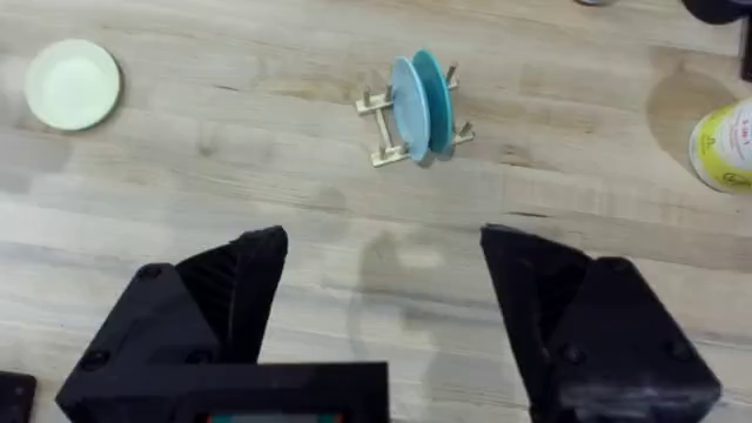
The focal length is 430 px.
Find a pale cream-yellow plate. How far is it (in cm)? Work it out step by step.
Location: (74, 82)
Edges: (24, 85), (122, 85)
Size in pixels = 122 - 24 = 98 px
Physical size ≈ 12.5 cm
Depth = focal length · physical size / size in pixels = 430 · 12.5 / 98 = 54.8 cm
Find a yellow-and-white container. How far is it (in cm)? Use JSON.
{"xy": [723, 145], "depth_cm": 47.9}
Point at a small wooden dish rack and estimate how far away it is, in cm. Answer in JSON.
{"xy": [382, 131], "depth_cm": 52.5}
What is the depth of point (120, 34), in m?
0.544
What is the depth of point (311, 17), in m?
0.547
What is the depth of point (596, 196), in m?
0.529
